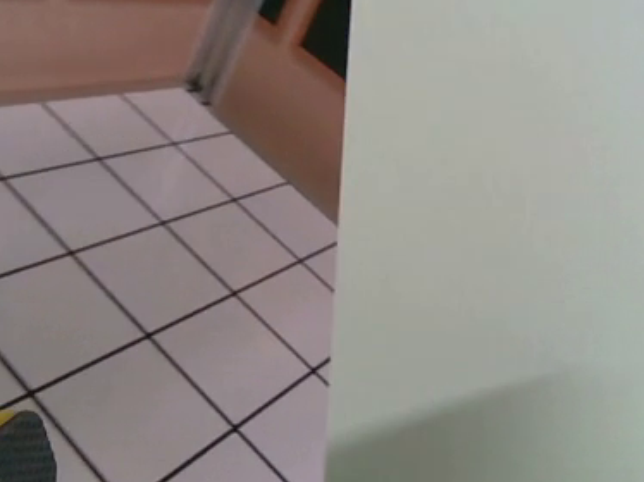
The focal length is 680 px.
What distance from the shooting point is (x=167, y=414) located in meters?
0.499

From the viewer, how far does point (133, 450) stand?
0.467m

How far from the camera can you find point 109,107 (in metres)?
0.759

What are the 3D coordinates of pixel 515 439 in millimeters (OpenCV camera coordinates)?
(35, 36, 123)

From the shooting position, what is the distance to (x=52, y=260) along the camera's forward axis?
56.0 centimetres

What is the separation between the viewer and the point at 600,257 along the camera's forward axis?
11.9 centimetres

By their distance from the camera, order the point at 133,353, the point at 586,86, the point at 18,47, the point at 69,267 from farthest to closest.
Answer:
the point at 18,47
the point at 69,267
the point at 133,353
the point at 586,86

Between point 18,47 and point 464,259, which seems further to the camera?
point 18,47

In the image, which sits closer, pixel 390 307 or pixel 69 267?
pixel 390 307

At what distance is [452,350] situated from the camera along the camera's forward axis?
117 mm

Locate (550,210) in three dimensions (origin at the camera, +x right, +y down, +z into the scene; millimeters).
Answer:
(40, -5, 115)

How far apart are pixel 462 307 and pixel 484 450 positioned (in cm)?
2.8

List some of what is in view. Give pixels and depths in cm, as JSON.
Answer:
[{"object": "sheet", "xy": [613, 209], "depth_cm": 11.7}]

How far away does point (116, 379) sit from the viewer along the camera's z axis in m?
0.503

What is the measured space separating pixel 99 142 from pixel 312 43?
11.64 inches

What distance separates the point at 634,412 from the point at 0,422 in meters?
0.105

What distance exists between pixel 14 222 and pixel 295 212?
29.5cm

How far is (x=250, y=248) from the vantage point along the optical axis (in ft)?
2.237
